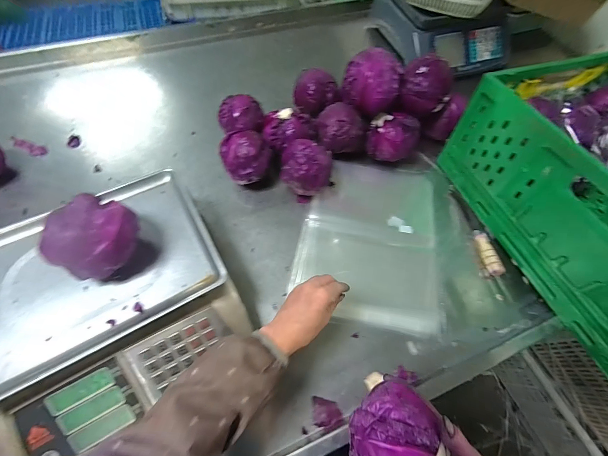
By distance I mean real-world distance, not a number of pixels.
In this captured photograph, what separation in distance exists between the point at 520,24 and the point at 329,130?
896mm

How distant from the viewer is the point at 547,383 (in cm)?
91.1

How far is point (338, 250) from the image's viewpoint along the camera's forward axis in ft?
1.794

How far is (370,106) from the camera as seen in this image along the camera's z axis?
0.555 m

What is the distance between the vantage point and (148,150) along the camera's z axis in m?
0.644

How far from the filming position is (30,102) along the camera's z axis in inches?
27.02

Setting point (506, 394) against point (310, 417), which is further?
point (506, 394)

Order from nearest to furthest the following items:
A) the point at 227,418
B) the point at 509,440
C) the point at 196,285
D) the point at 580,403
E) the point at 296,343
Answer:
the point at 227,418 → the point at 296,343 → the point at 196,285 → the point at 580,403 → the point at 509,440

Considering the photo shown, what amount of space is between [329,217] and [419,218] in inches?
8.30

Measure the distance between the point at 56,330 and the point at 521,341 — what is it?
2.332 ft

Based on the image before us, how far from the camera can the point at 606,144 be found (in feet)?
1.834

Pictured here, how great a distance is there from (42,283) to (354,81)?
62.4cm

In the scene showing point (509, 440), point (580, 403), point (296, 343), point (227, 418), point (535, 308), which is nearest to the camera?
point (227, 418)

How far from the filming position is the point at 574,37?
2.866ft

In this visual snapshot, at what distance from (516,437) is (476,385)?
0.200 meters

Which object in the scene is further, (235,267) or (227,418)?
(235,267)

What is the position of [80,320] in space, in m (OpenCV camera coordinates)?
(-0.300, 0.124, 0.369)

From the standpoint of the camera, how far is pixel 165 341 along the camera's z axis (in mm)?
394

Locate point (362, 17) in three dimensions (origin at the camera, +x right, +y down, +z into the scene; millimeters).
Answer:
(202, -731, 955)

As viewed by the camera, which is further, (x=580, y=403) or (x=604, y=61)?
(x=580, y=403)

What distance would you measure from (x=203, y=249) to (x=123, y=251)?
10.3 cm

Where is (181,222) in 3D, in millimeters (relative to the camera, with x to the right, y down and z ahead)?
(-196, -9, 442)

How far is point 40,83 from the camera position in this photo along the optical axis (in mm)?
718
